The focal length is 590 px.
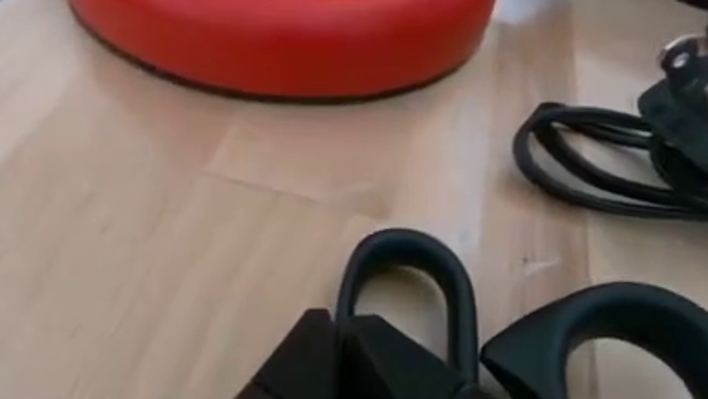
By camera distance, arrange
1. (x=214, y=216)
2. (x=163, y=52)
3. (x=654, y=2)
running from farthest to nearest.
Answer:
1. (x=654, y=2)
2. (x=163, y=52)
3. (x=214, y=216)

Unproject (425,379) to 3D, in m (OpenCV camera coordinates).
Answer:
(0.009, 0.023, 0.076)

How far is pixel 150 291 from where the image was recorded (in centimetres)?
9.6

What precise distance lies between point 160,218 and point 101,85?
0.040 metres

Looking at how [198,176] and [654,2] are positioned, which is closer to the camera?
[198,176]

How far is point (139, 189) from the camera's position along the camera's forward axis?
0.358 feet

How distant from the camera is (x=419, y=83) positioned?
0.473 ft

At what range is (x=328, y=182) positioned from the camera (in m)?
0.119

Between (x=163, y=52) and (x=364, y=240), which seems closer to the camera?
(x=364, y=240)

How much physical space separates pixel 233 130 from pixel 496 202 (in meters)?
0.056

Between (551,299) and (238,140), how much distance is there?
0.067 meters

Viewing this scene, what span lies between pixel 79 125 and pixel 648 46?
0.146 m

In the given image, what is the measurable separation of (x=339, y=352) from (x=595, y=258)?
0.058 metres

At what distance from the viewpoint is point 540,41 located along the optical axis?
0.165 m

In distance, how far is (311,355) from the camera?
8.2 cm

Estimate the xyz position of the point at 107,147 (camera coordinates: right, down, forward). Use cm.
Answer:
(-4.9, -1.1, 11.4)

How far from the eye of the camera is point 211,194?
0.366ft

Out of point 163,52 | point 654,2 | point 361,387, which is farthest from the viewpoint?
point 654,2

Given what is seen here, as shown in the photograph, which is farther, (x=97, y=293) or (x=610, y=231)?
(x=610, y=231)

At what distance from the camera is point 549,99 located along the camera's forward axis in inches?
5.85

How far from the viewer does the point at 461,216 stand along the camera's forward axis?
120 mm

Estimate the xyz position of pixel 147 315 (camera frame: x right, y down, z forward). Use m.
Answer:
(-0.034, 0.019, 0.093)

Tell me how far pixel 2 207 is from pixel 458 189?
88 millimetres
